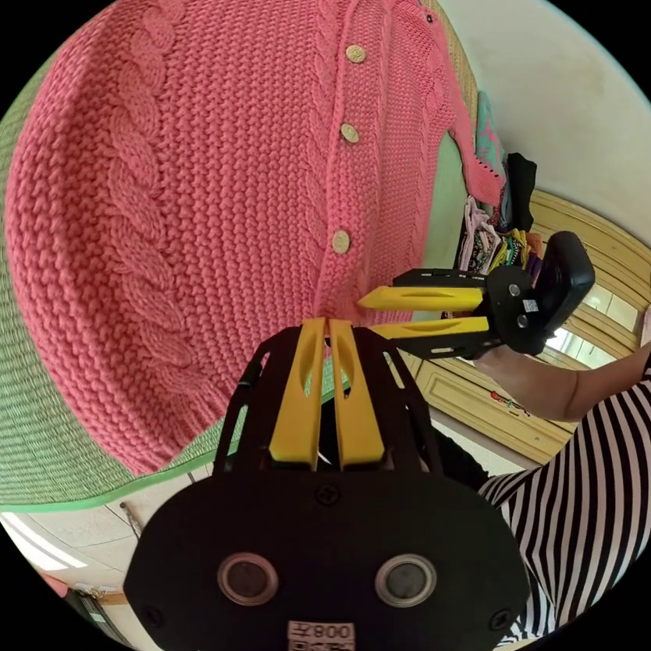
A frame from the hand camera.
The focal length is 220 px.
Relative to the camera, point column 428, row 214 sits at a depth of 25.5 cm.
Relative to the camera, point column 265, row 233 sits at a depth of 11.7 cm.
Relative to the camera, point column 222, row 349 sits at a depth of 12.1 cm.
Relative to the camera, point column 266, row 461 sits at a depth of 6.0 cm.
Relative to the camera, point column 156, row 293 sits at a depth of 8.2 cm.
Relative to the camera, point column 206, row 279 sits at a depth of 10.1 cm.
Looking through the camera, point column 260, row 233 is about 11.5 cm away.
